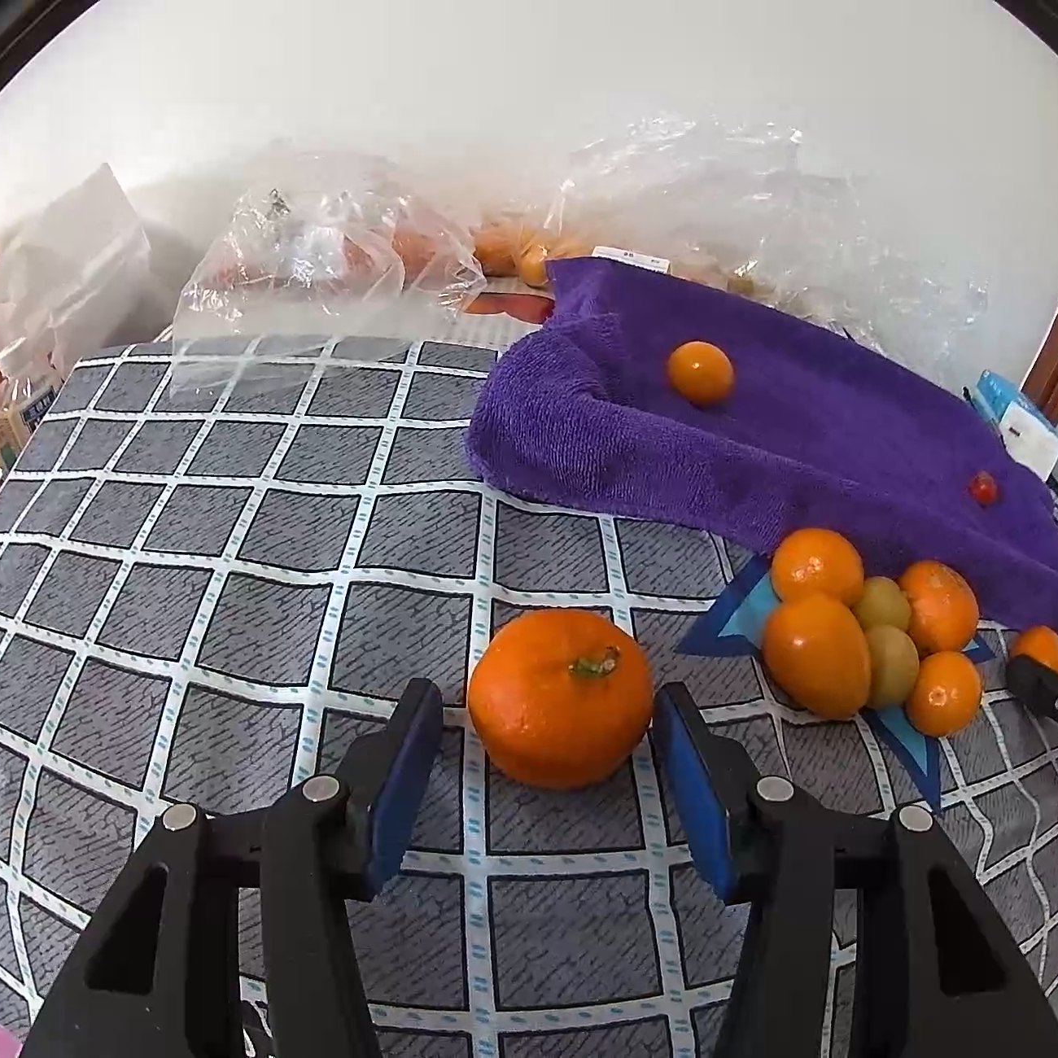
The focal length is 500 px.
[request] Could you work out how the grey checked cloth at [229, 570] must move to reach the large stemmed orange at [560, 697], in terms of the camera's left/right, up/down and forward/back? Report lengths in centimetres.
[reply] 10.2 right, 2.4 down, 4.2 back
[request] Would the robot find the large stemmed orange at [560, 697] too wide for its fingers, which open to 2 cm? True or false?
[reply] True
